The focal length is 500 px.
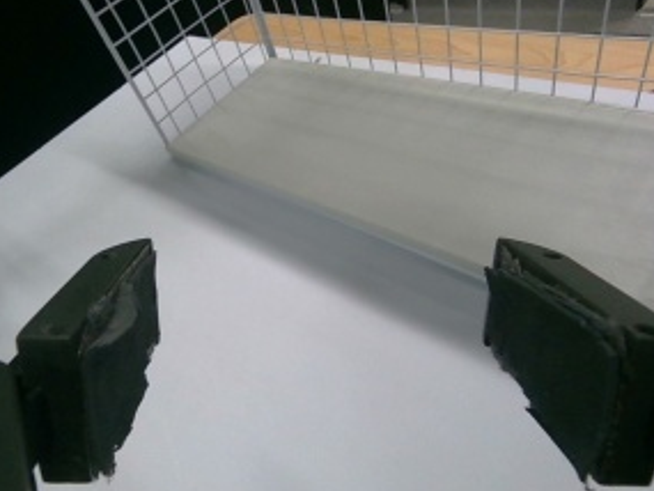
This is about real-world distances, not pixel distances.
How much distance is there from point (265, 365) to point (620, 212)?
0.212m

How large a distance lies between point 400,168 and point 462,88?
0.313 ft

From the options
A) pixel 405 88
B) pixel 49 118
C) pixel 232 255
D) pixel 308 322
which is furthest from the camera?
pixel 49 118

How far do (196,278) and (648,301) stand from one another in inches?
10.36

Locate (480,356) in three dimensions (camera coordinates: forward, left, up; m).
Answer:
(0.264, -0.078, -0.057)

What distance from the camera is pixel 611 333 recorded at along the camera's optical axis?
0.072 meters

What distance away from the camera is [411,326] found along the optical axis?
11.18 inches

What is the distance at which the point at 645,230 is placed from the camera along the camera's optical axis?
27.0 centimetres

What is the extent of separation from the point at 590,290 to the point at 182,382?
0.856 feet

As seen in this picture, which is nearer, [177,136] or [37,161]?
[177,136]

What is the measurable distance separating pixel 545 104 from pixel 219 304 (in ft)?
0.851

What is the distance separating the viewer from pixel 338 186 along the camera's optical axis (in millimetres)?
354

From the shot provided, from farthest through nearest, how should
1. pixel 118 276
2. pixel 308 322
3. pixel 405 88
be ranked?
pixel 405 88 > pixel 308 322 > pixel 118 276

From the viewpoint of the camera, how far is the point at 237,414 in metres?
0.273

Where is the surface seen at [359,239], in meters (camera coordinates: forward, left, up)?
(0.337, -0.020, 0.004)

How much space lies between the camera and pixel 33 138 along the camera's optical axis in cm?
108.4

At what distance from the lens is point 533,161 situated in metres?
0.322

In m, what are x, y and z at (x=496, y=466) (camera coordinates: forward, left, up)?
(0.228, -0.074, -0.098)

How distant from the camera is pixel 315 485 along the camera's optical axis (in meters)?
0.240

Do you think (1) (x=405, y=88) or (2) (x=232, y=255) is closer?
(2) (x=232, y=255)

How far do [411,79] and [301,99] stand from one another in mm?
95

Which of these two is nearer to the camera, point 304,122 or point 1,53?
point 304,122

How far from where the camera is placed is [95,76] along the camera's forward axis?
1.130 m
